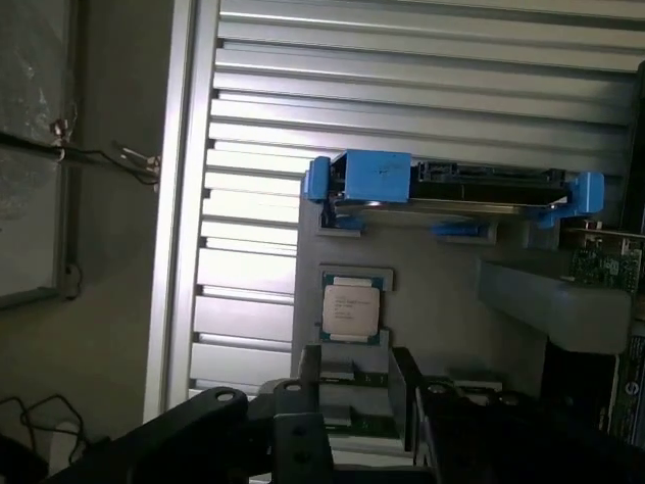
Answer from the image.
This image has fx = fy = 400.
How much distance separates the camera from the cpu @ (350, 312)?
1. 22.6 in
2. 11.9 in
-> 2
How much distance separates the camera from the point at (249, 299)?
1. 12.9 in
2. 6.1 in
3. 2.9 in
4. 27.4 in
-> 1
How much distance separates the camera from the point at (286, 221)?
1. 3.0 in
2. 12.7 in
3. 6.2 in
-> 2
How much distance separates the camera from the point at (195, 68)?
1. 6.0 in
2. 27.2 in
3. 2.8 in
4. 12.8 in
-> 4
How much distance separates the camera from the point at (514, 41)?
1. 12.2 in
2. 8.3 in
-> 1
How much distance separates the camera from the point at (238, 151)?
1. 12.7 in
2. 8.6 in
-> 1
